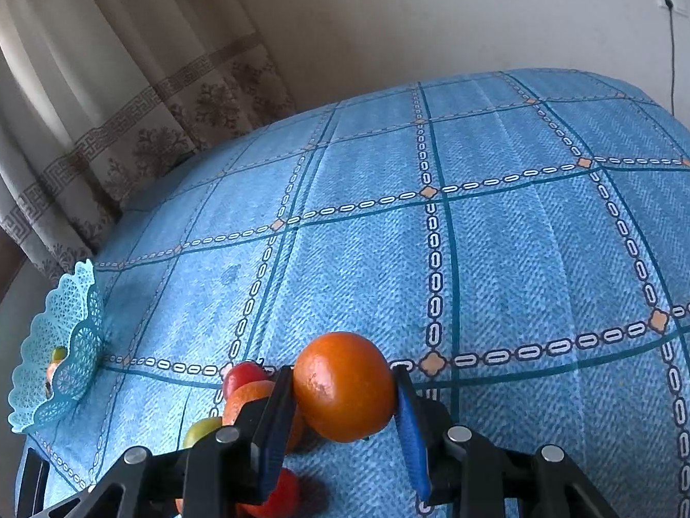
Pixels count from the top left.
The real-world width of the orange fruit located at 341,375 is close to 0.034 metres.
From where the picture was taken, the orange fruit located at 341,375 is about 0.100 metres away.
Measured from the camera, the blue checked cloth is 0.159 metres away.
The distance separating the orange fruit located at 341,375 and the red tomato located at 247,371 is roughly 0.079 metres.
